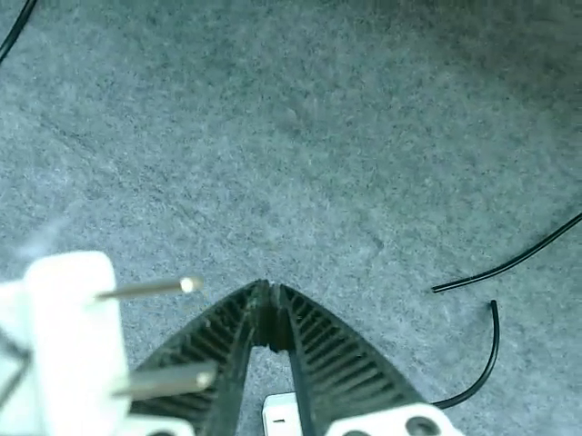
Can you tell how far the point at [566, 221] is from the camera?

27.0cm.

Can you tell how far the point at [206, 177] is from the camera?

28.0cm.

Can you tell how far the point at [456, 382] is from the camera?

25.6cm.

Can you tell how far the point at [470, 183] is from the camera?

27.5cm.

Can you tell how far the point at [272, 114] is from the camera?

28.7cm.

